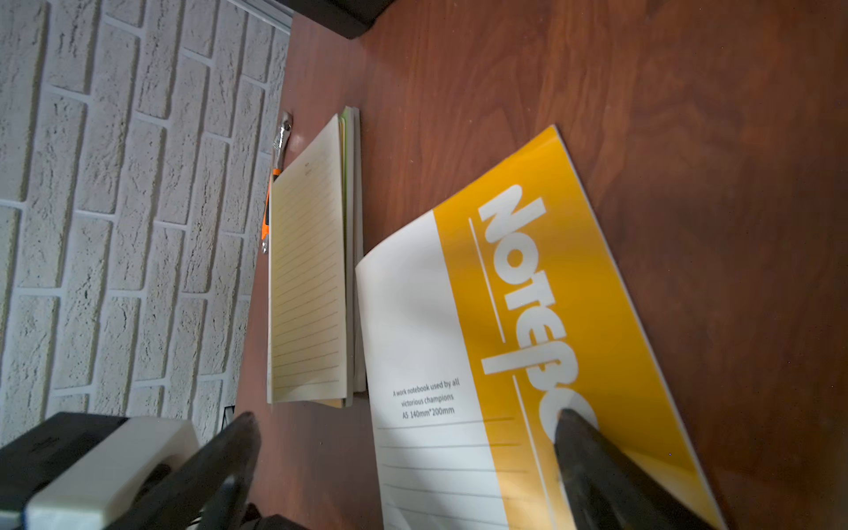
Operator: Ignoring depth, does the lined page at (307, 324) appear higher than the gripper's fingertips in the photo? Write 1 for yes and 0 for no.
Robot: 1.
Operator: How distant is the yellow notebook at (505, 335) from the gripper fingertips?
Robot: Around 1.9 inches to the yellow notebook at (505, 335).
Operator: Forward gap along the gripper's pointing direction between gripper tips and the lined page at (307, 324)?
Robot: Approximately 4.8 inches.
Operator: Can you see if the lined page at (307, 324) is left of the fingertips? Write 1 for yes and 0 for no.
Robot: 1
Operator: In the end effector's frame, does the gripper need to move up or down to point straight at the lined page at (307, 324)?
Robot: It's down in the gripper's frame.
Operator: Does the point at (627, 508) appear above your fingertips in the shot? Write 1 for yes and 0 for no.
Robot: 0.
